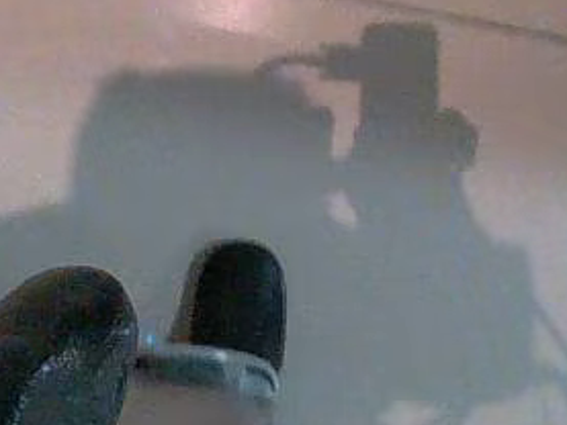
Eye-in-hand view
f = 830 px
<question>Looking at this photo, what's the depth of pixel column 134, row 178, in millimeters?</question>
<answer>approximately 624 millimeters</answer>
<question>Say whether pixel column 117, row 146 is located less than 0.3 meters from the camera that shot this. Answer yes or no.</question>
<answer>no</answer>
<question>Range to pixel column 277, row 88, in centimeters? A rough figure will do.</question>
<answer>approximately 63 centimeters</answer>
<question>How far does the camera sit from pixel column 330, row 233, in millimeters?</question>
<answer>approximately 629 millimeters</answer>
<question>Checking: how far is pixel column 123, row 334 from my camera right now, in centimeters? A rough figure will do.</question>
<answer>approximately 10 centimeters</answer>
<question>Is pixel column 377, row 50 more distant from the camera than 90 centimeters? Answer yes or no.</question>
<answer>no</answer>
